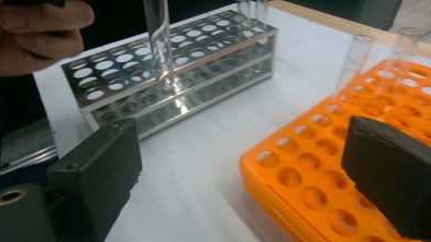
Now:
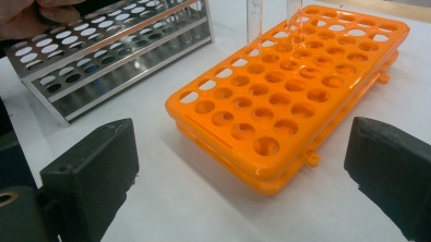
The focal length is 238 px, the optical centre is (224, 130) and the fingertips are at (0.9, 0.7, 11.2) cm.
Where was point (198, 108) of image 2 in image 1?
[281, 177]
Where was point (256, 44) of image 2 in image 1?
[337, 98]
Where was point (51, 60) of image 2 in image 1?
[112, 90]
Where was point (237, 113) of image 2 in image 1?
[333, 195]
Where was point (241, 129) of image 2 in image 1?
[343, 220]
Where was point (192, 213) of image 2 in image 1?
out of view
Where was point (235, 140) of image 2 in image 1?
[336, 235]
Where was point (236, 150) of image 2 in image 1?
out of view
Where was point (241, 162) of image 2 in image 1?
out of view
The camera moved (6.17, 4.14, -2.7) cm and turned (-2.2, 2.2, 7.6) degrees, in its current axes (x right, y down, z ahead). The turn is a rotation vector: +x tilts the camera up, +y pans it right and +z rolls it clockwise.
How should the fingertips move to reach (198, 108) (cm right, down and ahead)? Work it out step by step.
In image 1: (281, 177)
Lens distortion: small
Corrected for the turn = (281, 177) rotated by (2.2, -2.2, -7.6) degrees = (276, 160)
Parallax in x = 276 - 198 = 78 px
Pixels from centre = 276 - 224 = 52 px
Depth = (focal length · move right - pixels from centre · move ahead) / parallax = (238 · 6.17 - 52 · (-2.7)) / 78 = (1468.46 - (-140.4)) / 78 = 1608.86 / 78 = 20.6 cm
Right of the camera = (x - centre x) · depth / focal length = (198 - 224) · 20.6 / 238 = -2.3 cm
Down from the camera = (y - centre y) · depth / focal length = (108 - 130) · 20.6 / 238 = -1.9 cm
Offset = (right, down, depth) - fingertips = (-2.3, -1.9, 20.6) - (0.9, 0.7, 11.2) = (-3.2, -2.6, 9.4) cm
Would closing now pinch that exact spot? no
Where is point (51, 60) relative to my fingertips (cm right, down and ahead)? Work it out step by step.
In image 1: (112, 90)
Lens distortion: small
Corrected for the turn = (112, 90) rotated by (2.2, -2.2, -7.6) degrees = (95, 96)
Parallax in x = 95 - 51 = 44 px
Pixels from centre = 95 - 224 = -129 px
Depth = (focal length · move right - pixels from centre · move ahead) / parallax = (238 · 6.17 - (-129) · (-2.7)) / 44 = (1468.46 - 348.3) / 44 = 1120.16 / 44 = 25.5 cm
Right of the camera ≈ -18.7 cm
Down from the camera ≈ -7.6 cm
Offset = (right, down, depth) - fingertips = (-18.7, -7.6, 25.5) - (0.9, 0.7, 11.2) = (-19.6, -8.3, 14.3) cm
Would closing now pinch that exact spot? no
